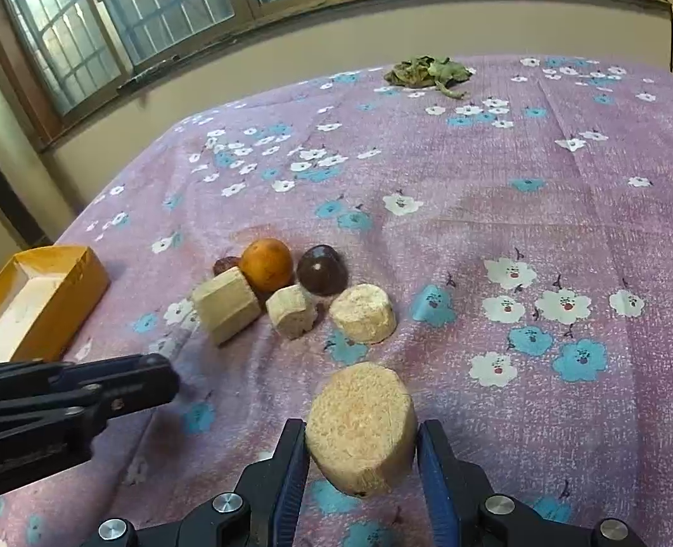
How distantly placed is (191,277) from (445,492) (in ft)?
0.79

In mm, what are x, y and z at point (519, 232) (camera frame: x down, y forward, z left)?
(-26, 208, -105)

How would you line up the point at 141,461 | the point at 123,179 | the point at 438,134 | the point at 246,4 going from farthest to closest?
the point at 246,4 → the point at 123,179 → the point at 438,134 → the point at 141,461

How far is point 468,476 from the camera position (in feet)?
0.26

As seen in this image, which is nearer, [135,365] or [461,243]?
[135,365]

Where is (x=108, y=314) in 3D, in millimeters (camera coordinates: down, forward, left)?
(28, 283, 190)

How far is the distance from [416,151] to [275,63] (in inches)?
43.24

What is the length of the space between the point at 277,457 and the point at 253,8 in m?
1.50

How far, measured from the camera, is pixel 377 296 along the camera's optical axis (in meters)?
0.18

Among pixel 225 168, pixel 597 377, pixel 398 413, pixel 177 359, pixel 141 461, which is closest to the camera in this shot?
pixel 398 413

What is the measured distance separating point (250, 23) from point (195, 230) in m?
1.22

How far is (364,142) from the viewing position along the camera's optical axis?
356 mm

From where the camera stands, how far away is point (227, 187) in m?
0.37

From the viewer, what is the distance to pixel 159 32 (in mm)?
1358

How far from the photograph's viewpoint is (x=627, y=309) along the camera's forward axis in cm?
14.9

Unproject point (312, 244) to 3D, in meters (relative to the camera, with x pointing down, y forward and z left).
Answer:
(-0.018, 0.242, 0.015)

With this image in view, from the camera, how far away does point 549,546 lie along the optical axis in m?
0.05

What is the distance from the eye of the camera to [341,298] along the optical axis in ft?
0.63

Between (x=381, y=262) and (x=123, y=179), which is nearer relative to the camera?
(x=381, y=262)

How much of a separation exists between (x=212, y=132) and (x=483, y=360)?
0.49 meters

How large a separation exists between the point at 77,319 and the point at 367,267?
0.25 m

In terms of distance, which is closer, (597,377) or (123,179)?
(597,377)

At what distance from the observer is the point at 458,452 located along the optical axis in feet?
0.43
